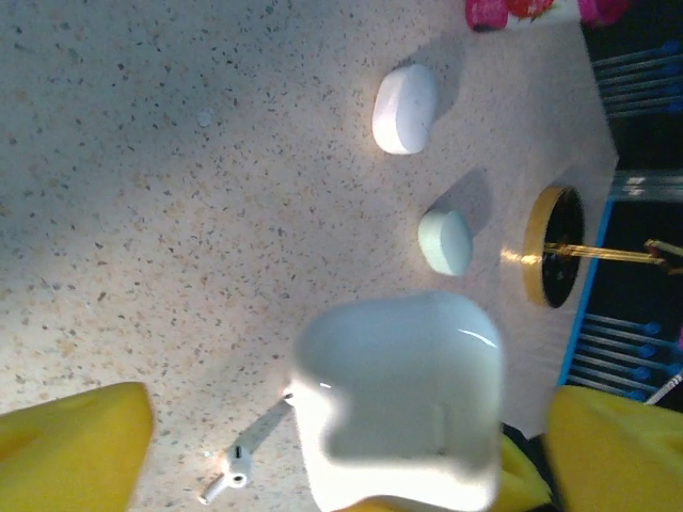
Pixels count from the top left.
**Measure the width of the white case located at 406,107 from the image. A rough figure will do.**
My estimate is 4 cm.

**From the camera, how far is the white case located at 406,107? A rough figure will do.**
About 27 cm.

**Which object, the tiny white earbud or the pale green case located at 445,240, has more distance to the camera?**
the pale green case

